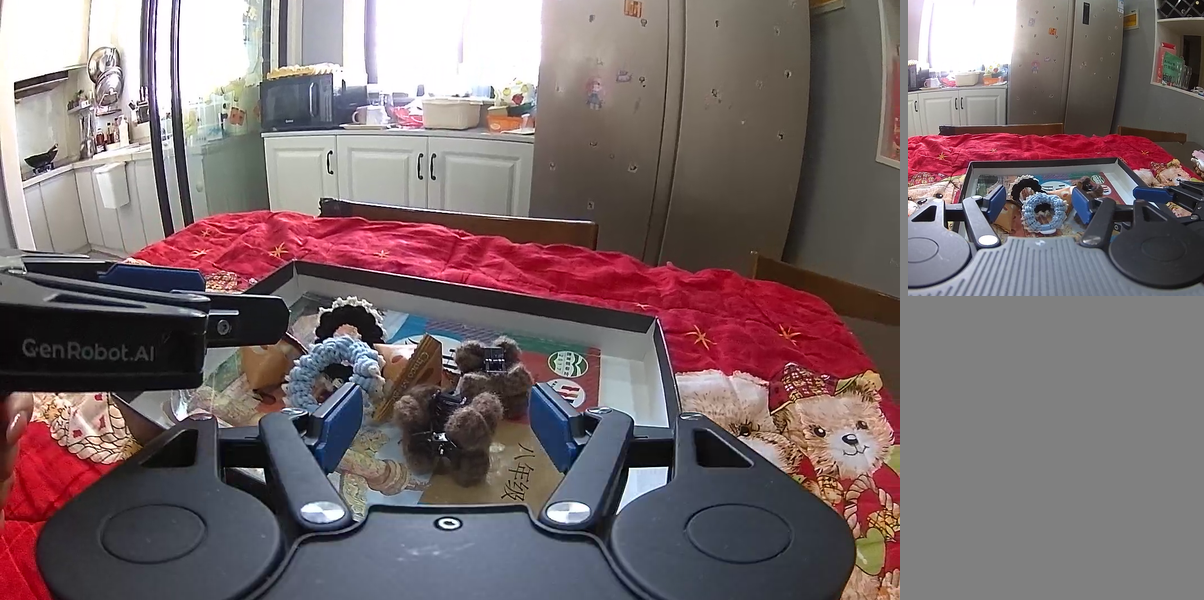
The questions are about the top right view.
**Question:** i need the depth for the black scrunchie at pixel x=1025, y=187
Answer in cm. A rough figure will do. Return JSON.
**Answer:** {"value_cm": 27}

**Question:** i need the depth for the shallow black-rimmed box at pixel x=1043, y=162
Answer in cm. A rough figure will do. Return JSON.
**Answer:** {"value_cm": 35}

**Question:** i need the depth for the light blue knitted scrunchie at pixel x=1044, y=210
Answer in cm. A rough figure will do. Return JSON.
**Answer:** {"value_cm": 25}

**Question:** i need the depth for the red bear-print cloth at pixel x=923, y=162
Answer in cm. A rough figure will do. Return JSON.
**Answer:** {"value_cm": 33}

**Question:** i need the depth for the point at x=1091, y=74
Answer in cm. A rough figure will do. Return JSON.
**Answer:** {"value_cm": 133}

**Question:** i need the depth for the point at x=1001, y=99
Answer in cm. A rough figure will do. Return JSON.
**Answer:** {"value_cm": 156}

